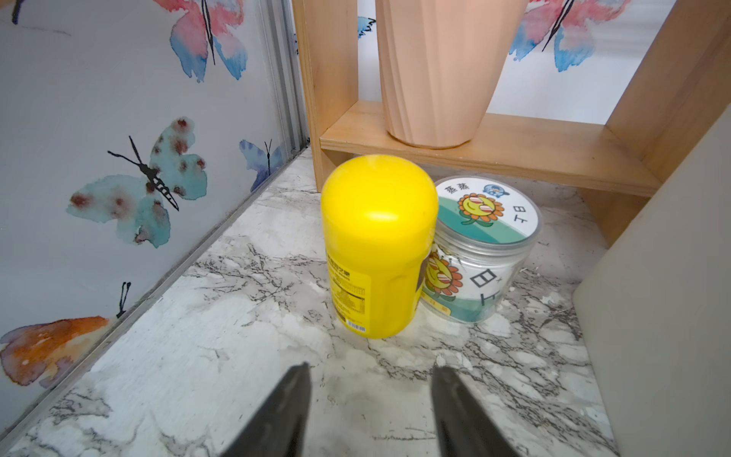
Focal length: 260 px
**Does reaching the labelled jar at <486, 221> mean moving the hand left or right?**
right

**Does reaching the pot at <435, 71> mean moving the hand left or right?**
right

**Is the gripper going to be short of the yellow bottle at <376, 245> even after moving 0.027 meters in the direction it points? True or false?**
true

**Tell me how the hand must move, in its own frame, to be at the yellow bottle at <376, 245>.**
right: 0.004 meters, up: 0.022 meters, forward: 0.053 meters

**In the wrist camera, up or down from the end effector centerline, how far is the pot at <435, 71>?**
up: 0.103 meters

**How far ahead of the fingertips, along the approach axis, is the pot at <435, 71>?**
0.186 meters

